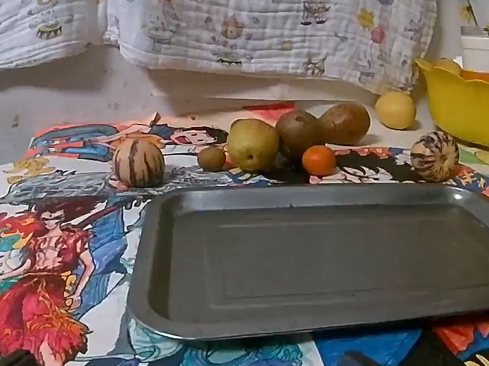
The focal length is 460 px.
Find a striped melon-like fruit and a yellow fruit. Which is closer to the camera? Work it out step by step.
Striped melon-like fruit: pixel (139, 162), depth ≈ 42.8 cm
Yellow fruit: pixel (395, 110), depth ≈ 59.6 cm
Depths: 42.8 < 59.6
Closer to the camera: striped melon-like fruit
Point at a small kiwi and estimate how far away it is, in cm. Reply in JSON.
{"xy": [211, 157], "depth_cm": 47.1}
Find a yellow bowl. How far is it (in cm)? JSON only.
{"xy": [486, 112], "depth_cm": 48.4}
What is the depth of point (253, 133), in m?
0.45
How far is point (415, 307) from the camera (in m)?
0.23
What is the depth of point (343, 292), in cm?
27.3
